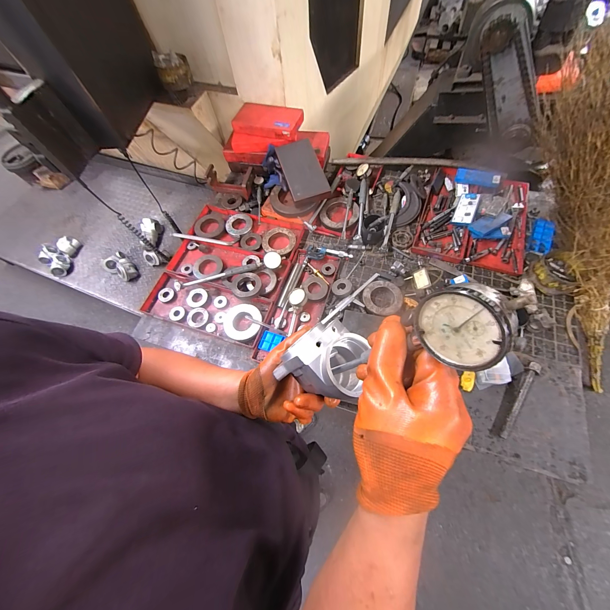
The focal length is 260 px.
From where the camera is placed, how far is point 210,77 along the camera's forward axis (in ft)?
3.34

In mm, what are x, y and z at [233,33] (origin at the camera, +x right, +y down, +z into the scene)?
(-235, -892, 856)

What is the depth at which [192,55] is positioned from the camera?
0.98 m

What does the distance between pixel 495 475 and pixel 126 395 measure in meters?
1.75

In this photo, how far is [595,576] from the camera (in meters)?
1.19

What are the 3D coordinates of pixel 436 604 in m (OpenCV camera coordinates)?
(0.622, 1.412, 1.231)

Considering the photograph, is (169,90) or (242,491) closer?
(242,491)

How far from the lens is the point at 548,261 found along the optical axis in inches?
30.21

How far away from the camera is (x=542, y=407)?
65.0 cm

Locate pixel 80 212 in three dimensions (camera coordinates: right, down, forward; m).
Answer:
(-1.638, -0.675, 1.904)

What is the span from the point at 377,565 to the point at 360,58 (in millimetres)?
1660

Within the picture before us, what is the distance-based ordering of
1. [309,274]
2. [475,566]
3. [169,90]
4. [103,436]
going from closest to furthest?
[103,436], [309,274], [169,90], [475,566]

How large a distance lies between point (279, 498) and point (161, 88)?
4.424 feet

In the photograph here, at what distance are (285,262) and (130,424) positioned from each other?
686 millimetres

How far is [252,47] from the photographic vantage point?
86.0 centimetres

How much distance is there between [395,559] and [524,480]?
1.72m

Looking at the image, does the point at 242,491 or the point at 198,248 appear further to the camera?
the point at 198,248

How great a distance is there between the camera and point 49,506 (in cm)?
16.9

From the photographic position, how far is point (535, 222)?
0.87 m

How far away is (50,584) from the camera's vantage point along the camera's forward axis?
15.1 centimetres

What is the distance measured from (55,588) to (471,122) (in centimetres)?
143.7

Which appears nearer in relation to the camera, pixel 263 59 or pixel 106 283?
pixel 263 59

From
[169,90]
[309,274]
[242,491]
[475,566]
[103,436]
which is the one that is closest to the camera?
[103,436]
